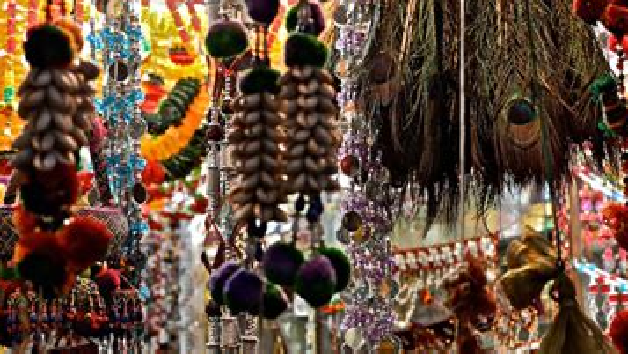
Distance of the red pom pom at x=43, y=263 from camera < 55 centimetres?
Nope
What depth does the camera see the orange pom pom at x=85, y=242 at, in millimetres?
Around 1335 millimetres.
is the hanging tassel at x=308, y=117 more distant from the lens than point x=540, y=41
Nope
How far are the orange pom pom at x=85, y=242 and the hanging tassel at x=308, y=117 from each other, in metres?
Close to 0.204 metres.
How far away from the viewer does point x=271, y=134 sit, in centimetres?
I'd say 139.0 centimetres.
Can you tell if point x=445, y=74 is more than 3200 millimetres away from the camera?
Nope
